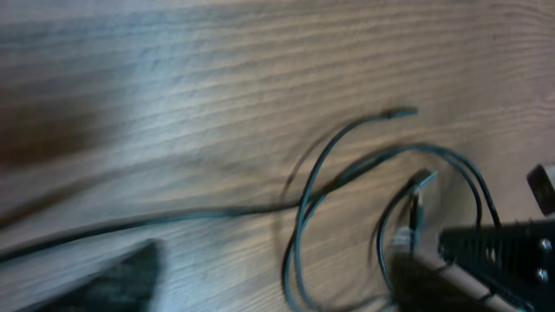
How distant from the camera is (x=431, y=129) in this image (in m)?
0.27

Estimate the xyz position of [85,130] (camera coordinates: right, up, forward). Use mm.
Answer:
(-85, 12, 123)

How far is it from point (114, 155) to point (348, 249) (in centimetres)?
18.5

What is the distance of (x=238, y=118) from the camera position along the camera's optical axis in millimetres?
162

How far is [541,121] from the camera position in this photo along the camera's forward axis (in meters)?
0.44

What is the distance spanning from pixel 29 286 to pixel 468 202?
15.98 inches

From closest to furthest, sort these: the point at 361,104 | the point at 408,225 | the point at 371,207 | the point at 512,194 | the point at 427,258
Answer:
the point at 361,104, the point at 371,207, the point at 408,225, the point at 427,258, the point at 512,194

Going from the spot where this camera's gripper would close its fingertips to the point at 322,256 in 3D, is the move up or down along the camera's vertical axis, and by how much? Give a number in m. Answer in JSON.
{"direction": "down", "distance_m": 0.043}

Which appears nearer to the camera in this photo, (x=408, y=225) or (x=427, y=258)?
(x=408, y=225)

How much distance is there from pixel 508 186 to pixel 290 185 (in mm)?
393

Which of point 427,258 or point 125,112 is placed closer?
point 125,112

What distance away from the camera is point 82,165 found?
125 mm

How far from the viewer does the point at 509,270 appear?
0.21 m

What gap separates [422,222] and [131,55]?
0.965 feet

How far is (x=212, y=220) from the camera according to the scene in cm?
16.2

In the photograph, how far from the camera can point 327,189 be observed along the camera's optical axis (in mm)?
209

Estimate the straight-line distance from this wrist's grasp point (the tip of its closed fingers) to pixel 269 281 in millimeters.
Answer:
110

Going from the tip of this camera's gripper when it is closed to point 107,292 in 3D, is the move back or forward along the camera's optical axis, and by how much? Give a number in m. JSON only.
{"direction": "back", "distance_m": 0.032}

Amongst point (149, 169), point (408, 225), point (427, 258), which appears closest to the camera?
point (149, 169)

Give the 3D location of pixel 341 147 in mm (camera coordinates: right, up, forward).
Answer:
(47, 7, 210)

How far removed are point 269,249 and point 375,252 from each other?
118mm

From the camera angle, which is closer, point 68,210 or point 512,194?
point 68,210

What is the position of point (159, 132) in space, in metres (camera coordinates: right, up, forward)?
(-0.059, 0.012, 0.140)

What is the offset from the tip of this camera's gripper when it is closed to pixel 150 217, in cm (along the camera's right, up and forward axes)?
(-6.5, 0.3, 4.9)

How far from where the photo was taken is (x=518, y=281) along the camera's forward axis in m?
0.20

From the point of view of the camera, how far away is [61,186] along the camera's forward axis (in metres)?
0.12

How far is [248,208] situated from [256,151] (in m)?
0.04
